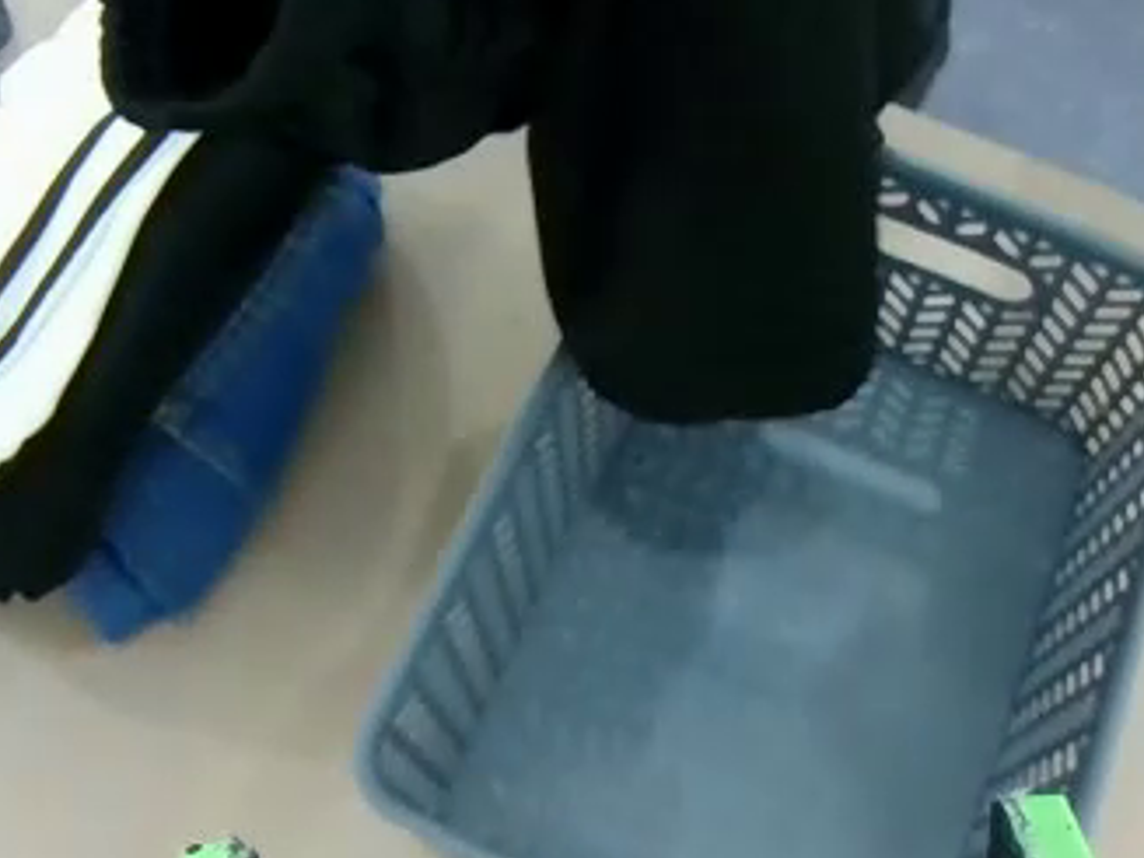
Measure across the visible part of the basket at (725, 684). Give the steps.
Real size ≈ 22.2 cm
Edge pixels: (511, 434), (1125, 699)
Apparent size = sqrt((1125 - 511)^2 + (699 - 434)^2) = 669 px
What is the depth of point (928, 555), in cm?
54.5
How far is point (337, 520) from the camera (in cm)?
53.7
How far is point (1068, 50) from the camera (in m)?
1.859
